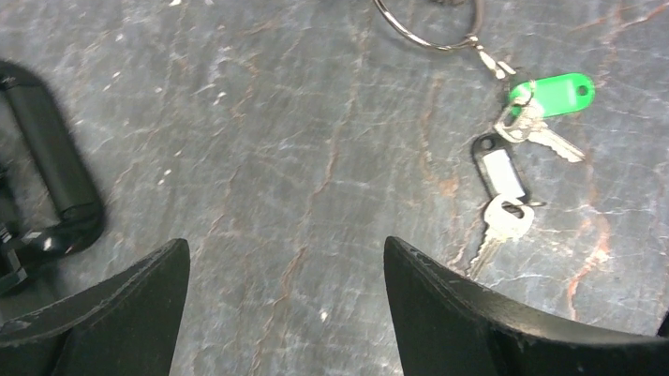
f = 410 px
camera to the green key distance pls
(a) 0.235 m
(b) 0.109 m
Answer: (a)
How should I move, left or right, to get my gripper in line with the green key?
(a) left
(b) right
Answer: (b)
